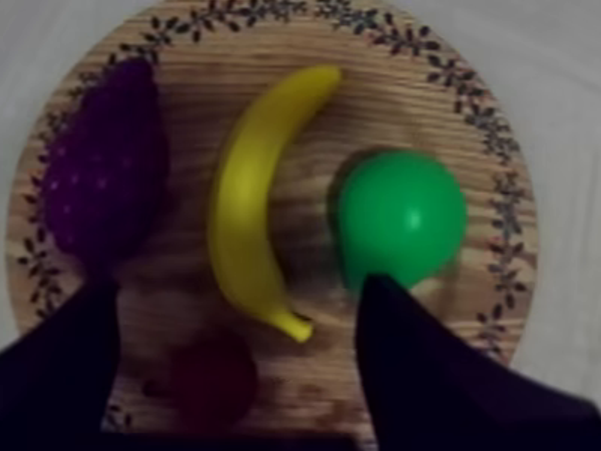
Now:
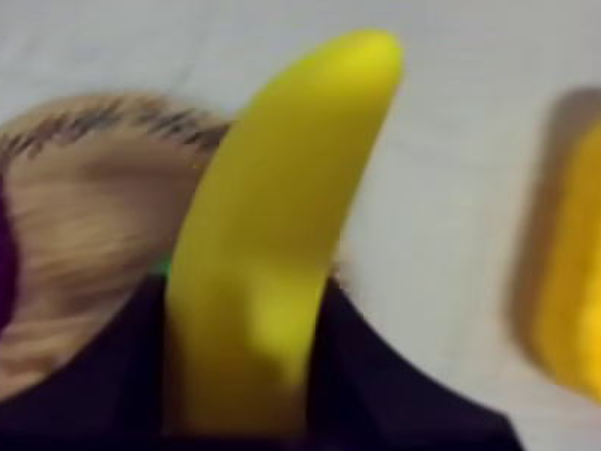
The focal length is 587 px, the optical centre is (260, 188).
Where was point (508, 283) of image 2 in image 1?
out of view
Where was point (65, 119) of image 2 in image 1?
[236, 0]
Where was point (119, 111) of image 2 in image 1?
[301, 0]
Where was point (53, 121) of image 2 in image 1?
[220, 1]
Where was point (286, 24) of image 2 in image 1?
out of view
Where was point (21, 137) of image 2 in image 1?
[179, 19]
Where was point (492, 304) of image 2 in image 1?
out of view
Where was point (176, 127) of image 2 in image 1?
[365, 25]
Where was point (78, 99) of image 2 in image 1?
out of view
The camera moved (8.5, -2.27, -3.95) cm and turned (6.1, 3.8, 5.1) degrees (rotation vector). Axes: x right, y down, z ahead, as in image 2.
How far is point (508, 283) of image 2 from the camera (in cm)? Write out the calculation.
Match in image 1: out of view, so can't triangulate
Depth by eye ≈ 37.3 cm
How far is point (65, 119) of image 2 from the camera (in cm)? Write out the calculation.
Match in image 1: (236, 0)
Lens distortion: too large to triangulate
Depth by eye ≈ 37.1 cm
